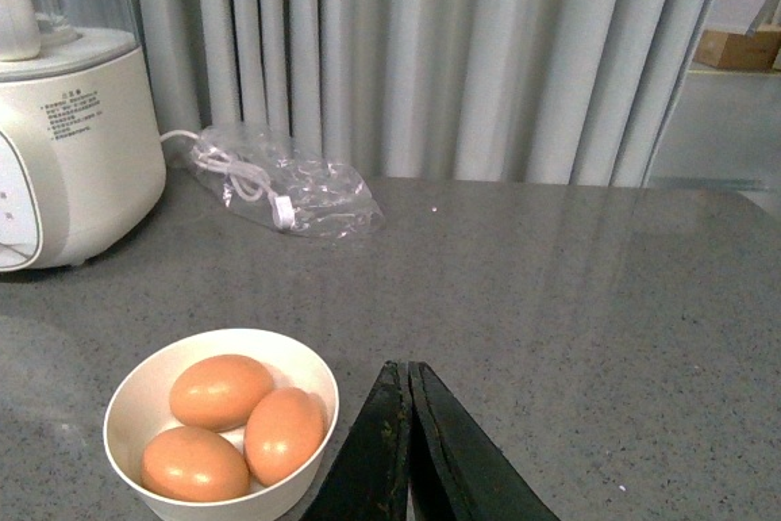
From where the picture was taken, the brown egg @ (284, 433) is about 26.7cm away.
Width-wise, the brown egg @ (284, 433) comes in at 4.7cm.
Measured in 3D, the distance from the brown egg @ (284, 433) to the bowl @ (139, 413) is 8.4cm.
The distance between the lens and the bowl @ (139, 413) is 29.0cm.
